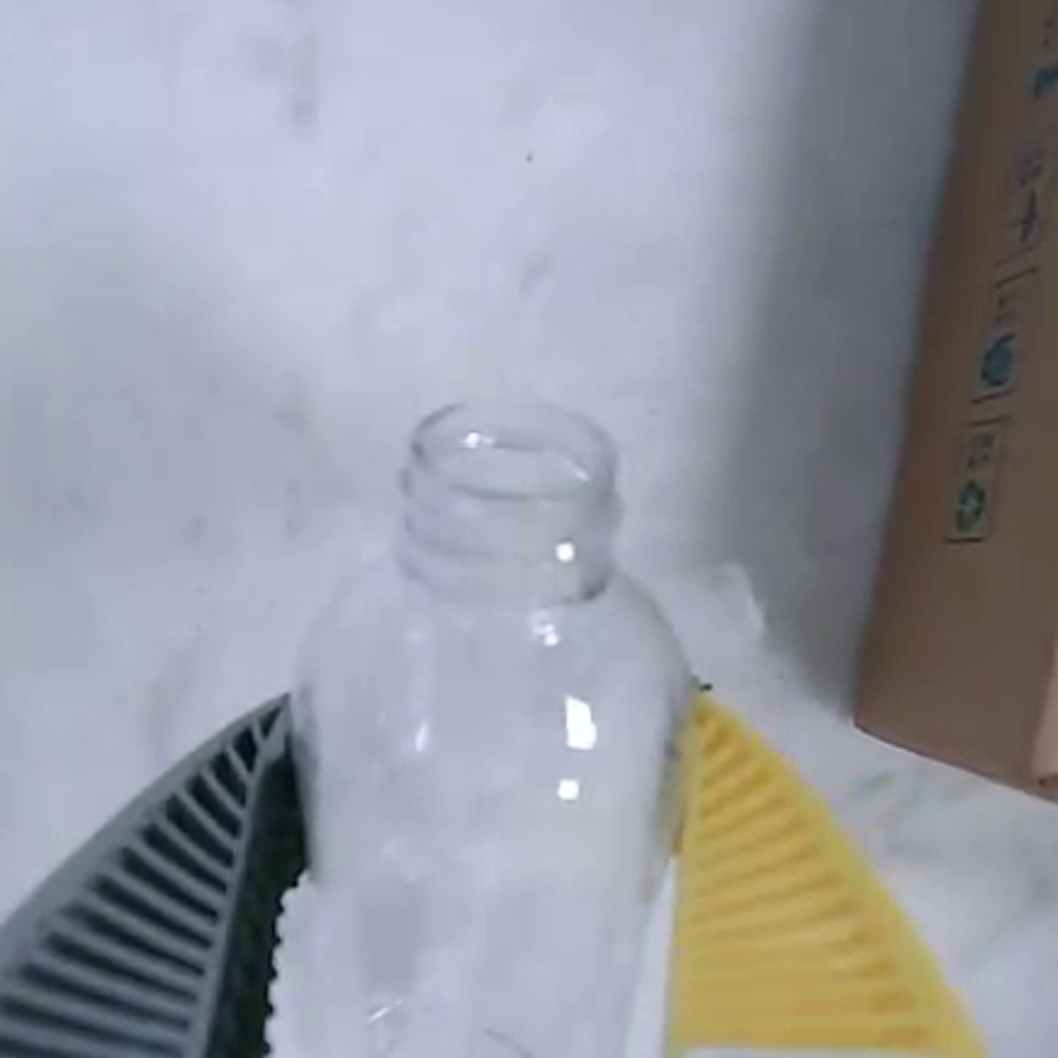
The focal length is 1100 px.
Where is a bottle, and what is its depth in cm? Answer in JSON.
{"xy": [514, 847], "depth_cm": 11.4}
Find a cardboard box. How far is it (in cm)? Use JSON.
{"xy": [1042, 631], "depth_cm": 14.1}
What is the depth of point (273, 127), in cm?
19.0
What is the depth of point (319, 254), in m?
0.19
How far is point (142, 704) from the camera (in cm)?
18.4
